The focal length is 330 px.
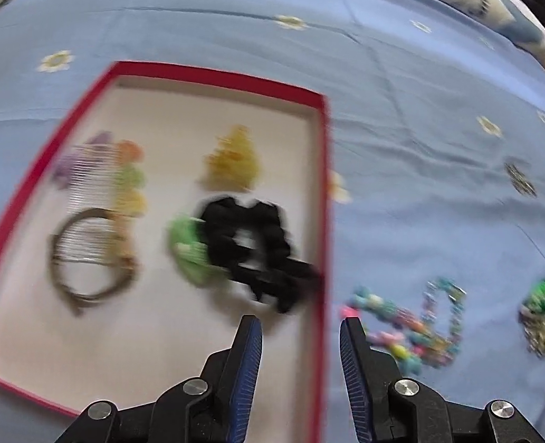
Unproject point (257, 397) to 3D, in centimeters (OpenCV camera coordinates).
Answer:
(-1.0, 9.7, 16.2)

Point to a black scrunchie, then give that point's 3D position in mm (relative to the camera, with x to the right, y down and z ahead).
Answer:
(251, 244), at (-12, 13, 194)

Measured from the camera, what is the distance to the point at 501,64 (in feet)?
1.979

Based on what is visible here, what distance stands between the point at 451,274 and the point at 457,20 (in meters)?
0.838

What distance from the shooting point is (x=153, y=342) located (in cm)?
16.8

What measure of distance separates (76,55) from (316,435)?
426 millimetres

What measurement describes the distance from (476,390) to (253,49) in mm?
408

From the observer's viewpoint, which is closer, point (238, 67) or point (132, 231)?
point (132, 231)

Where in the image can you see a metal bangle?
[90,260]

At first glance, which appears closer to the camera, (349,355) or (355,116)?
(349,355)

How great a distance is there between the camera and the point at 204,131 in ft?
0.876

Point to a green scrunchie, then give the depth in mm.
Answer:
(189, 250), 191 mm

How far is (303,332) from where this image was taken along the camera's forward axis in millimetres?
186

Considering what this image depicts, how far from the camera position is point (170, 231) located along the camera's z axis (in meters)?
0.197

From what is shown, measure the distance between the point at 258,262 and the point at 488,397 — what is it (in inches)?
7.95

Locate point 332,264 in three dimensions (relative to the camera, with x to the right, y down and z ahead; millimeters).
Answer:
(41, 29, 221)

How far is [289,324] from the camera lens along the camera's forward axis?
190mm

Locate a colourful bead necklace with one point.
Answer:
(413, 324)

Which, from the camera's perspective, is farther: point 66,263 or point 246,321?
point 66,263

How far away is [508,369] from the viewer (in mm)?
196

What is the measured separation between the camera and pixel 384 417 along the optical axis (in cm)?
6.3

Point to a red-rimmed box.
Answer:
[323,191]
